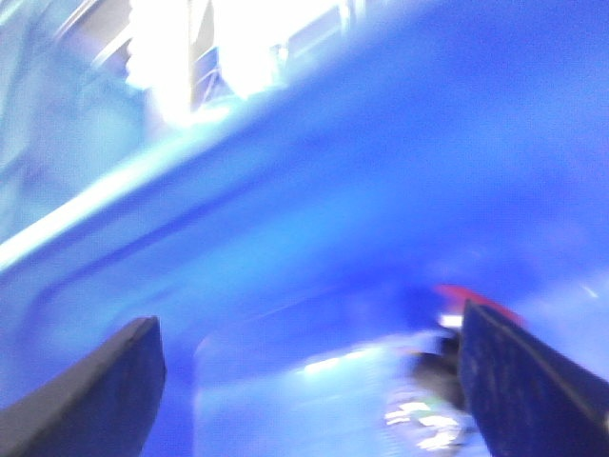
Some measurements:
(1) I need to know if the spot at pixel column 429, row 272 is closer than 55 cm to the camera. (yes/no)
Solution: Yes.
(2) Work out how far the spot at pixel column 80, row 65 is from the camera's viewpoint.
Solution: 45.4 cm.
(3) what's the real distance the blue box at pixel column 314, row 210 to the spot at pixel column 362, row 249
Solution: 5.3 cm.
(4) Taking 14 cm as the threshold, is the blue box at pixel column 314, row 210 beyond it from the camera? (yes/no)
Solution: Yes.
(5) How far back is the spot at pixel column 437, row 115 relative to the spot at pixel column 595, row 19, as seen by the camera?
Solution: 3.0 cm.
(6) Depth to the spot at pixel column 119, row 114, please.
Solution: 48.2 cm.
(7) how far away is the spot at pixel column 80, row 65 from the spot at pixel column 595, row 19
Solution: 43.8 cm.
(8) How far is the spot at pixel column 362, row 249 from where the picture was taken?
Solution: 26.9 cm.
